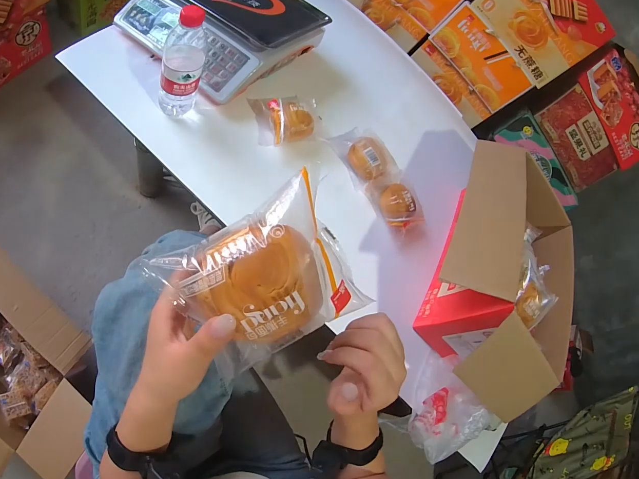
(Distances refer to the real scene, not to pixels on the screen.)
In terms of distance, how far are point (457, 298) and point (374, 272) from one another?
0.533 ft

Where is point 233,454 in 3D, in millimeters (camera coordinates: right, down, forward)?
(-98, 285, 335)

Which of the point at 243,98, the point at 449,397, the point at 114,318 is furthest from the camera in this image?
the point at 243,98

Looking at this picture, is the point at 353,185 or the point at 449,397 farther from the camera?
the point at 353,185

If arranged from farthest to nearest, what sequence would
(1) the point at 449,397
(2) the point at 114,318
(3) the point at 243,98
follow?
(3) the point at 243,98
(1) the point at 449,397
(2) the point at 114,318

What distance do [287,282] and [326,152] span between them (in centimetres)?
44.2

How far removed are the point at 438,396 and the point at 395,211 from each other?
34.1 cm

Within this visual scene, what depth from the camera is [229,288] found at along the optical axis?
17.3 centimetres

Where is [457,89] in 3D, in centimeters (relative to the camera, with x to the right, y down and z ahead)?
(60.2, -60.0, 111.5)

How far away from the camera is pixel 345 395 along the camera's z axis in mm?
199

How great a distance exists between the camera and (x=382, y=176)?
58.3 cm

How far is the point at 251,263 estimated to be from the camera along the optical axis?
174mm

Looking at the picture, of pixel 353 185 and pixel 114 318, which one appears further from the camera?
pixel 353 185

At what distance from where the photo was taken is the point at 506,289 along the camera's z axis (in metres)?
0.399

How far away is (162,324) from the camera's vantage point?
18.9 cm

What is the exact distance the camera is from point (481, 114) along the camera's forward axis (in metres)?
1.133

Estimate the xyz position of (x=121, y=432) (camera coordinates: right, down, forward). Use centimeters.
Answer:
(-16.8, 17.9, 20.3)

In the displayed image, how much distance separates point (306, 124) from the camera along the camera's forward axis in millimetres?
521

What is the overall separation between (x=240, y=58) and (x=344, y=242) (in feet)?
1.207

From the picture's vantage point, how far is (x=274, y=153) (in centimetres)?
52.3

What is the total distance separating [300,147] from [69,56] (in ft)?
1.650

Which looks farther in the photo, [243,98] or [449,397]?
[243,98]

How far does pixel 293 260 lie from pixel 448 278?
0.335 metres
